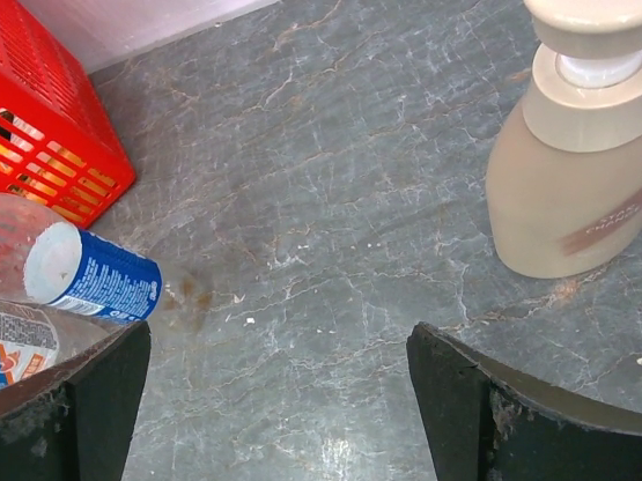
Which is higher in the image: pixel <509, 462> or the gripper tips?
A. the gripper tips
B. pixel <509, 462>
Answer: A. the gripper tips
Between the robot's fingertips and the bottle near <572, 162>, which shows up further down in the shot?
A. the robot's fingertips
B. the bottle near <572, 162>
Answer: A. the robot's fingertips
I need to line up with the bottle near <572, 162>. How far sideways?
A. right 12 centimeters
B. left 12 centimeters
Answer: A. right 12 centimeters
